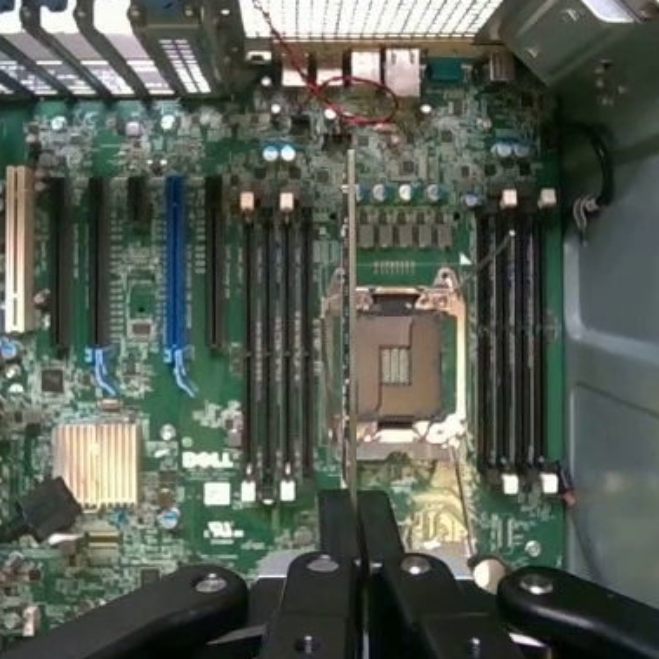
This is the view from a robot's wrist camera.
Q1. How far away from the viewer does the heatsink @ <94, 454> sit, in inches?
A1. Maybe 14in.

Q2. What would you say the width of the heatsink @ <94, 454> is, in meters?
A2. I'd say 0.04m.

